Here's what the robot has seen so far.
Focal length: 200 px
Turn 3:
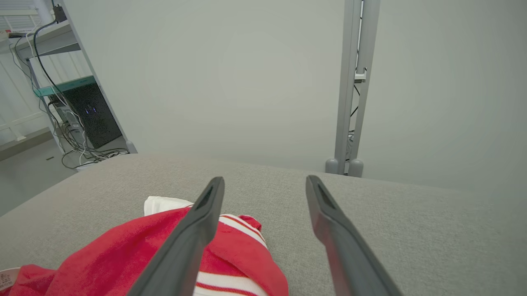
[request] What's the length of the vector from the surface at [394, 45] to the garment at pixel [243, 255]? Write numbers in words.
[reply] Fifty-five centimetres.
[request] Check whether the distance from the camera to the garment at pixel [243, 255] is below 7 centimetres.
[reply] No.
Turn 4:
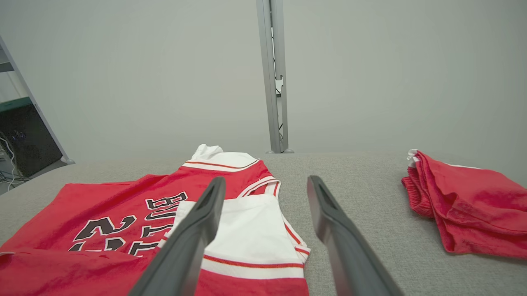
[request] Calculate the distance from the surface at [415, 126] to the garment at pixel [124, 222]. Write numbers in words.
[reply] Eighty-three centimetres.
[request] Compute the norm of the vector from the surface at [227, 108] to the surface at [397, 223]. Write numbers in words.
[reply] Sixty-three centimetres.
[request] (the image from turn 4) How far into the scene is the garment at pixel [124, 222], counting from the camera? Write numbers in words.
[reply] Twenty-nine centimetres.
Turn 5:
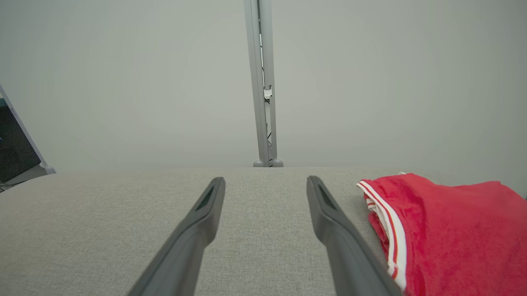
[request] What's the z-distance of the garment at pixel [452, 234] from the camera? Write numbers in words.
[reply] Twenty centimetres.
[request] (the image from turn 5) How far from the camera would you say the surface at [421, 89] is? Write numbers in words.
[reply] Sixty centimetres.
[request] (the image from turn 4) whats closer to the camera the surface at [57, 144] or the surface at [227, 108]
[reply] The surface at [227, 108].
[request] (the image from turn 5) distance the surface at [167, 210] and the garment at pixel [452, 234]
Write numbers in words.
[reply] Thirty-seven centimetres.
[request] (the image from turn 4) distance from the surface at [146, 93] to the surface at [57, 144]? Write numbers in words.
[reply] Fifty-eight centimetres.
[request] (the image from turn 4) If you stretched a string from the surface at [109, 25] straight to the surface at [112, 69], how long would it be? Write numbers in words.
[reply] Fourteen centimetres.
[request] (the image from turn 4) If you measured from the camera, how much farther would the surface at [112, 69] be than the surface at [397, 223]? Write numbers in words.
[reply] Forty-eight centimetres.
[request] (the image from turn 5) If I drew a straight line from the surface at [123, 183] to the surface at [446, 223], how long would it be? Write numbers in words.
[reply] Fifty-four centimetres.
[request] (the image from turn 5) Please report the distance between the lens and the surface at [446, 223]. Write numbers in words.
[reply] Twenty-one centimetres.
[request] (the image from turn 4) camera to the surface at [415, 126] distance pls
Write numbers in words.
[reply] Sixty-seven centimetres.
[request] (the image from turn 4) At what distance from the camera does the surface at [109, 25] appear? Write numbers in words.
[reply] Sixty-five centimetres.
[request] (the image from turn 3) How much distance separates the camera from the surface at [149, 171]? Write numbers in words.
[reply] Forty-six centimetres.
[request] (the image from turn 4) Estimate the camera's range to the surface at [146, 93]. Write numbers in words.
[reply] Seventy-five centimetres.
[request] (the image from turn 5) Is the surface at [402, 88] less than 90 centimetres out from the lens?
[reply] Yes.
